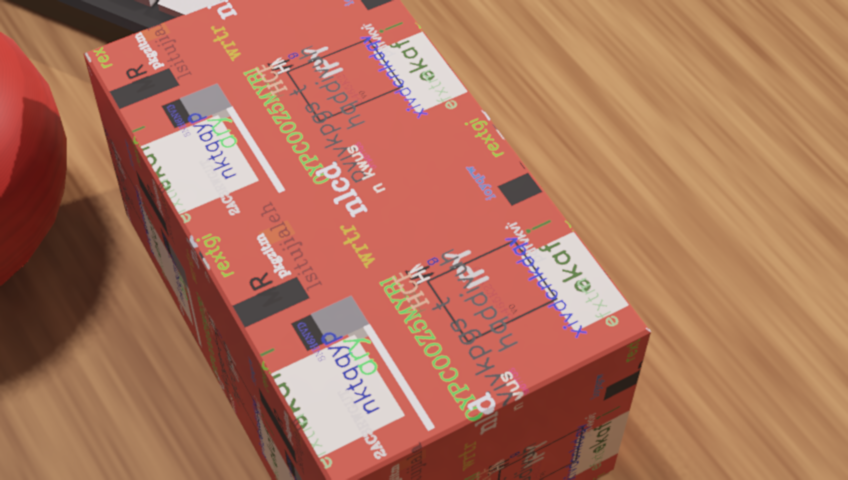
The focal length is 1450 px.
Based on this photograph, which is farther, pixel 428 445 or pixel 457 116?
pixel 457 116

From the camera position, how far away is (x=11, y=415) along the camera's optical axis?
1.239 ft

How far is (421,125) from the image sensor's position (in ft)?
1.13

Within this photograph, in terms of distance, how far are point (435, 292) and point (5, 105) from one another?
12.0cm

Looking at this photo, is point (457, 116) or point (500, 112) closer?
point (457, 116)

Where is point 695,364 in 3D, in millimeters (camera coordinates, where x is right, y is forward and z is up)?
(73, 389, -33)

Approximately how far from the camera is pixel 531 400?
309 mm

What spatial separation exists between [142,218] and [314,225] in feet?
0.25

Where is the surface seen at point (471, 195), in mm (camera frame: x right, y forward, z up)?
(11, 334, 10)

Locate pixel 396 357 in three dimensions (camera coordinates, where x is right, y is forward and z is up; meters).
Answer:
(-0.006, 0.309, -0.025)

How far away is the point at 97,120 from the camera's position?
434 mm

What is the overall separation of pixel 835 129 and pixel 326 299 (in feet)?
0.63

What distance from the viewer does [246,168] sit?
33.7 centimetres

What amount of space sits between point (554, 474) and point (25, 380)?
142 millimetres

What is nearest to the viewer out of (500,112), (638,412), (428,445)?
(428,445)

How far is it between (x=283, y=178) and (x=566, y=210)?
0.11 m

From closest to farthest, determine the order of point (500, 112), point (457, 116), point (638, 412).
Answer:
point (457, 116) < point (638, 412) < point (500, 112)

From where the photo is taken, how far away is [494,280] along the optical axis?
12.62 inches

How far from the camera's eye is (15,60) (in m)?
0.37

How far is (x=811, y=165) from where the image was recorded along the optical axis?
1.404 feet

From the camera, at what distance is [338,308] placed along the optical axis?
31.6 cm

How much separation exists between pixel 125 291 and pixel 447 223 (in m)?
0.11
